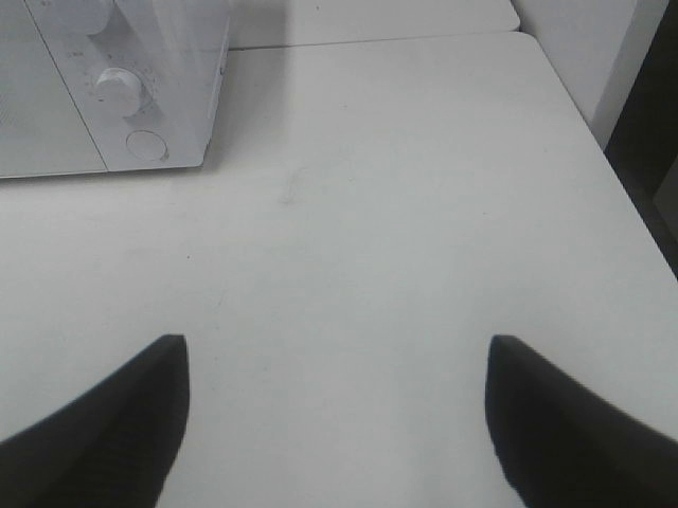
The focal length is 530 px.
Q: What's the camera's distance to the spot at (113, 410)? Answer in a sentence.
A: Judging by eye, the spot at (113, 410) is 8.3 cm from the camera.
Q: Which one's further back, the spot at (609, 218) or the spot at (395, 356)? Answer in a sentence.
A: Of the spot at (609, 218) and the spot at (395, 356), the one with the larger depth is the spot at (609, 218).
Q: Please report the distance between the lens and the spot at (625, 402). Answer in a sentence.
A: The depth of the spot at (625, 402) is 35.9 cm.
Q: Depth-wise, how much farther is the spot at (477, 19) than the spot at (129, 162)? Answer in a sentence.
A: Measured from the camera, the spot at (477, 19) sits behind the spot at (129, 162) by 20.3 cm.
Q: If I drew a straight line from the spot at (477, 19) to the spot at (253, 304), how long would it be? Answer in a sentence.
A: The 3D distance between the spot at (477, 19) and the spot at (253, 304) comes to 51.8 cm.
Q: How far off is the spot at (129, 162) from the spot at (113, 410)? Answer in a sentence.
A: The 3D distance between the spot at (113, 410) and the spot at (129, 162) comes to 47.3 cm.
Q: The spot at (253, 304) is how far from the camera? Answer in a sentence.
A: The camera's distance to the spot at (253, 304) comes out to 42.8 cm.
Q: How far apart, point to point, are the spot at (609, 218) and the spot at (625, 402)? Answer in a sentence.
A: The direct distance between the spot at (609, 218) and the spot at (625, 402) works out to 17.6 cm.
